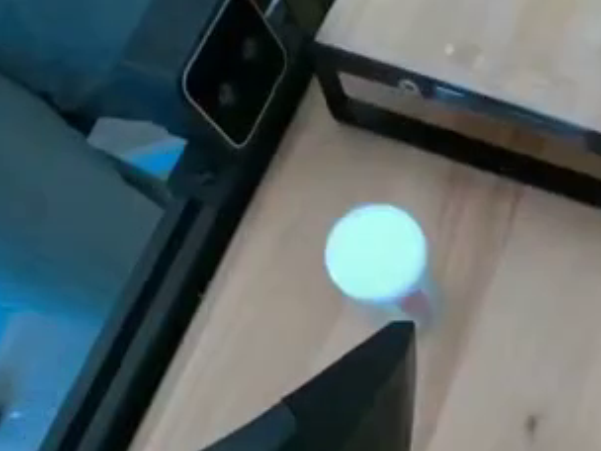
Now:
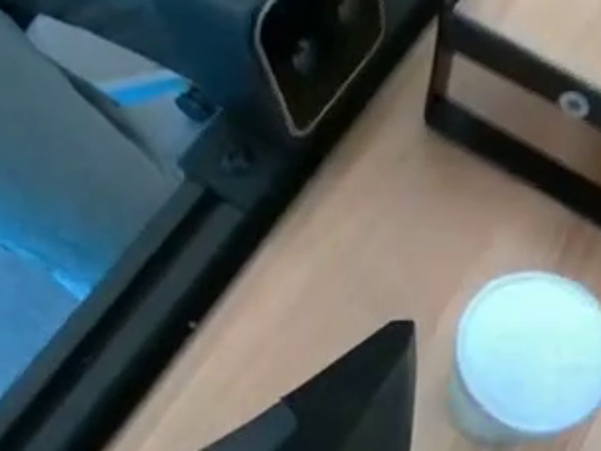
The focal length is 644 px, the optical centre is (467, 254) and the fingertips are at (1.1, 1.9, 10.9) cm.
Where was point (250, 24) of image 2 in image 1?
[179, 86]
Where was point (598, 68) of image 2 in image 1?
[418, 57]
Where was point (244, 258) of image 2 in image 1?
[226, 243]
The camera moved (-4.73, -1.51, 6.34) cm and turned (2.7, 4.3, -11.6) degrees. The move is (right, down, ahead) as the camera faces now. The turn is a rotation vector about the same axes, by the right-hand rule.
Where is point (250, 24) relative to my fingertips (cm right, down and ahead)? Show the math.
Match in image 1: (179, 86)
Lens distortion: small
With the camera's turn undone = (179, 86) rotated by (-2.7, -4.3, 11.6) degrees = (162, 52)
Parallax in x = 162 - 250 = -88 px
Pixels from centre = 162 - 467 = -305 px
Depth = (focal length × move right - pixels from centre × move ahead) / parallax = (644 × (-4.73) - (-305) × 6.34) / (-88) = (-3046.12 - (-1933.7)) / (-88) = -1112.42 / (-88) = 12.6 cm
Right of the camera = (x - centre x) × depth / focal length = (250 - 467) × 12.6 / 644 = -4.2 cm
Down from the camera = (y - centre y) × depth / focal length = (24 - 254) × 12.6 / 644 = -4.5 cm
From the fingertips = (right, down, depth) - fingertips = (-4.2, -4.5, 12.6) - (1.1, 1.9, 10.9) = (-5.3, -6.4, 1.7) cm
Is that point where the fingertips would close? no
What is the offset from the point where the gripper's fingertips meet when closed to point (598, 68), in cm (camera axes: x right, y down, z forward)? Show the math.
Match in image 1: (418, 57)
Lens distortion: small
With the camera's turn undone = (418, 57) rotated by (-2.7, -4.3, 11.6) degrees = (408, 78)
Parallax in x = 408 - 598 = -190 px
Pixels from centre = 408 - 467 = -59 px
Depth = (focal length × move right - pixels from centre × move ahead) / parallax = (644 × (-4.73) - (-59) × 6.34) / (-190) = (-3046.12 - (-374.06)) / (-190) = -2672.06 / (-190) = 14.1 cm
Right of the camera = (x - centre x) × depth / focal length = (598 - 467) × 14.1 / 644 = 2.9 cm
Down from the camera = (y - centre y) × depth / focal length = (68 - 254) × 14.1 / 644 = -4.1 cm
From the fingertips = (right, down, depth) - fingertips = (2.9, -4.1, 14.1) - (1.1, 1.9, 10.9) = (1.8, -6.0, 3.2) cm
Is that point where the fingertips would close? no
